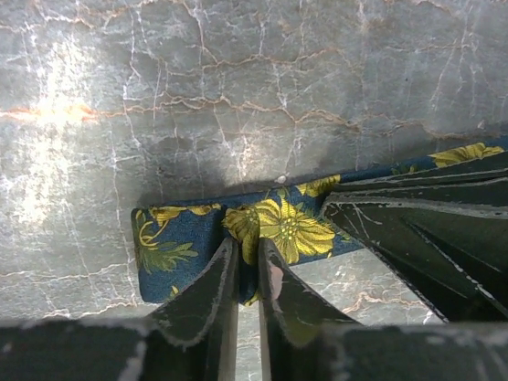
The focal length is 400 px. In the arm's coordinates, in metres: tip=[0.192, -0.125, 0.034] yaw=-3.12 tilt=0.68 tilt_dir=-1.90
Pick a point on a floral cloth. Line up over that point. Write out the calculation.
Floral cloth: pixel (180, 228)
Going straight down, the gripper lands at: (231, 225)
Error right in the image ≈ -0.023 m
Error up in the image ≈ 0.004 m
Image right, in the arm's axes = (cos(yaw), sin(yaw)) = (cos(-3.12), sin(-3.12)) = (-1.000, -0.022)
Image up, in the arm's axes = (-sin(yaw), cos(yaw)) = (0.022, -1.000)
Move = error right × image right + error up × image up = -0.023 × (-1.000, -0.022) + 0.004 × (0.022, -1.000) = (0.023, -0.003) m
New position = tip + move = (0.192, -0.125) + (0.023, -0.003) = (0.215, -0.128) m
Length of the move = √(0.023² + (-0.003)²) = 0.023 m
Lined up before moving (within 0.02 m)? 0.023 ≥ 0.02, so no
